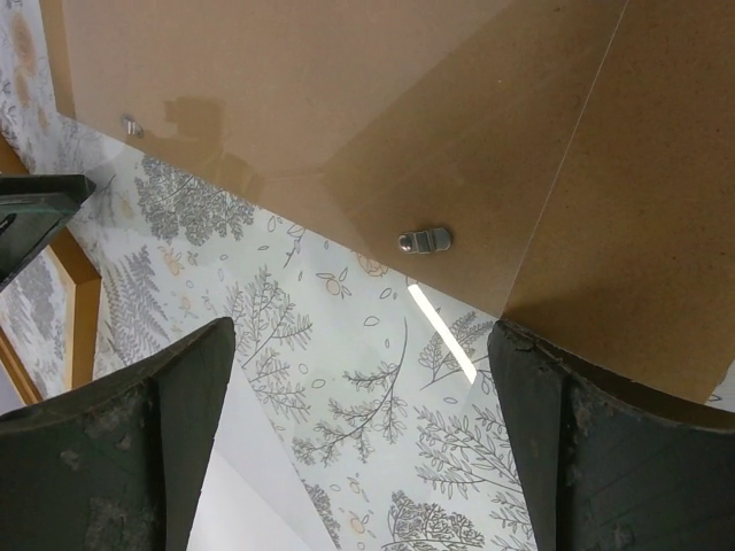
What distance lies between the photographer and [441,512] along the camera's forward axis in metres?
0.196

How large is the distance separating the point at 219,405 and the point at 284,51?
0.135 metres

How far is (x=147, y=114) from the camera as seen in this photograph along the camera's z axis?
25.4 cm

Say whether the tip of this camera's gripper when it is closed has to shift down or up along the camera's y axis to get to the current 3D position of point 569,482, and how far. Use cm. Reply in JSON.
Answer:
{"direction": "down", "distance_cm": 2.5}

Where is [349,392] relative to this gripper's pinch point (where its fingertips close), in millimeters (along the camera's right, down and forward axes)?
(-5, 36, 62)

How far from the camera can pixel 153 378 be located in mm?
95

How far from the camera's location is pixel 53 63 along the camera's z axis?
313 millimetres

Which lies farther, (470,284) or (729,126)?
(470,284)

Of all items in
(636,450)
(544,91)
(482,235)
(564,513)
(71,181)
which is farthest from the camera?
(71,181)

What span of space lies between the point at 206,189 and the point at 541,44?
0.179 m

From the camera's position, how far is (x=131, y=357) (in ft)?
1.245

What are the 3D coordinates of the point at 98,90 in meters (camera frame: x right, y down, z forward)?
(-0.169, -0.119, 0.282)

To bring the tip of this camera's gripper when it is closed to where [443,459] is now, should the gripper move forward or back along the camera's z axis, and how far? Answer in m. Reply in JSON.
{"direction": "forward", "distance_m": 0.036}

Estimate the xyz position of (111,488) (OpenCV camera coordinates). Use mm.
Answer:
(-45, 37, 78)

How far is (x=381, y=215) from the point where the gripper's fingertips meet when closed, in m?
0.046

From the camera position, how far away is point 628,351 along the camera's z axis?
0.416 ft

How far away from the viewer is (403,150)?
0.155 m

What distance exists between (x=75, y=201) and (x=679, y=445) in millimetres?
334

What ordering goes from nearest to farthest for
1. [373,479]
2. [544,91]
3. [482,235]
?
[544,91], [482,235], [373,479]

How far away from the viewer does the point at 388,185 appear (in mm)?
164

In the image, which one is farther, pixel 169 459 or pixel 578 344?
pixel 578 344

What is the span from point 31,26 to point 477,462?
15.88 inches

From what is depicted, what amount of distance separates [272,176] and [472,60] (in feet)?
0.338

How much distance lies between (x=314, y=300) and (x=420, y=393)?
0.211 ft

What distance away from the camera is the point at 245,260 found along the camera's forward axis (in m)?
0.234

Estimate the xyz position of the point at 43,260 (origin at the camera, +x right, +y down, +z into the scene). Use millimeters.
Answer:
(-335, -18, 463)
